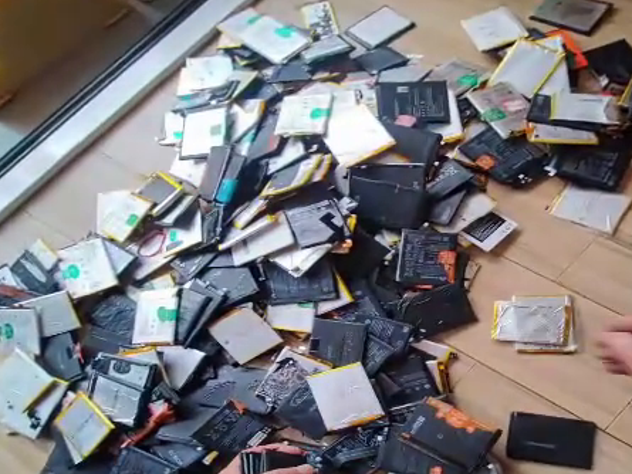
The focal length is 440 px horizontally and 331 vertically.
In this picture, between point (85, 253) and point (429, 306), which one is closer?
point (429, 306)

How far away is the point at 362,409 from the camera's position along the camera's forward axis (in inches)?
16.94

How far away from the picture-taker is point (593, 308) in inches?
17.47

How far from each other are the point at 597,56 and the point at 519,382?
56.0 centimetres

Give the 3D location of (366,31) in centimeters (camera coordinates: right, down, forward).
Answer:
(7.8, -36.6, 67.9)

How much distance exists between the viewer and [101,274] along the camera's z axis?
0.619 m

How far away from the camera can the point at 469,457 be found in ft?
1.230

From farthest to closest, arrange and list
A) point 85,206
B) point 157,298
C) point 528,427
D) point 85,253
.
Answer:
1. point 85,206
2. point 85,253
3. point 157,298
4. point 528,427

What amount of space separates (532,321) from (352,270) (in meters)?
0.215

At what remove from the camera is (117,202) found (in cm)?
67.0

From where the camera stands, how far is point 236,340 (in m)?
0.523

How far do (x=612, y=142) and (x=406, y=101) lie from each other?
25.6 centimetres

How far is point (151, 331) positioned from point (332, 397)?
0.820ft

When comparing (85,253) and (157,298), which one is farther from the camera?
(85,253)

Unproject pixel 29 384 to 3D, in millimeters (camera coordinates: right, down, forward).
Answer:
(-348, 244, 580)

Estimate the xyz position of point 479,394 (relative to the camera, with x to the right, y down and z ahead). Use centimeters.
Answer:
(17.7, 22.6, 43.3)

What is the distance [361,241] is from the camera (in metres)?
0.507

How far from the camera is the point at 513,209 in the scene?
0.516 m

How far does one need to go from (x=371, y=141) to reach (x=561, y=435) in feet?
1.549

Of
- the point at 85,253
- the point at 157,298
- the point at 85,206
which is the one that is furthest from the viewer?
the point at 85,206

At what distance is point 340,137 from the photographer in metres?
0.535

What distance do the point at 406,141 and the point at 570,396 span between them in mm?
414
